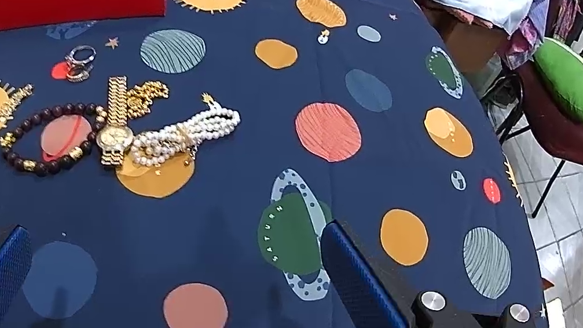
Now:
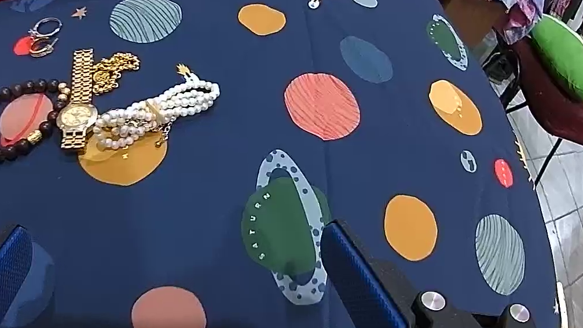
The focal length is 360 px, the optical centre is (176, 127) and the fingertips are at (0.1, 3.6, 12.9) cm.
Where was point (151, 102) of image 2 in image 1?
[181, 126]
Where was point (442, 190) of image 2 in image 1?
[433, 205]
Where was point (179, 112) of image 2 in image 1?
[205, 135]
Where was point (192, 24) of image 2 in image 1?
[214, 57]
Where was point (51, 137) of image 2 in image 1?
[91, 154]
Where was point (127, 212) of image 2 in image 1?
[159, 221]
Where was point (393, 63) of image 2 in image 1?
[393, 93]
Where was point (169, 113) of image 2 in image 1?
[196, 137]
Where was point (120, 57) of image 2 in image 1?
[150, 85]
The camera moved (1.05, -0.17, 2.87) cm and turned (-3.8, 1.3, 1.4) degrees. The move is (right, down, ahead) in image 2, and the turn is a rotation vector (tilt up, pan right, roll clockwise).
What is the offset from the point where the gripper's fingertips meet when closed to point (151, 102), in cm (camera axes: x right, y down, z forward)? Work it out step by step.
Same point in image 1: (181, 126)
Lens distortion: small
Corrected for the turn = (181, 126) rotated by (3.8, -1.3, -1.4) degrees = (173, 102)
Parallax in x = 173 - 151 = 22 px
Pixels from centre = 173 - 176 = -3 px
Depth = (focal length × move right - pixels from centre × move ahead) / parallax = (360 × 1.05 - (-3) × 2.87) / 22 = (378 - (-8.61)) / 22 = 386.61 / 22 = 17.6 cm
Right of the camera = (x - centre x) × depth / focal length = (151 - 176) × 17.6 / 360 = -1.2 cm
Down from the camera = (y - centre y) × depth / focal length = (102 - 127) × 17.6 / 360 = -1.2 cm
Offset = (right, down, depth) - fingertips = (-1.2, -1.2, 17.6) - (0.1, 3.6, 12.9) = (-1.3, -4.8, 4.7) cm
If I closed now, would that point be between the fingertips? no
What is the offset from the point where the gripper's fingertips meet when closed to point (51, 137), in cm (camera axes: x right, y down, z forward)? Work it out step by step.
Same point in image 1: (91, 154)
Lens distortion: too large to triangulate
Estimated depth ≈ 18.8 cm
Right of the camera ≈ -6.8 cm
Down from the camera ≈ 0.5 cm
Offset = (right, down, depth) - fingertips = (-6.8, 0.5, 18.8) - (0.1, 3.6, 12.9) = (-6.9, -3.1, 5.9) cm
If I closed now, would that point be between the fingertips? no
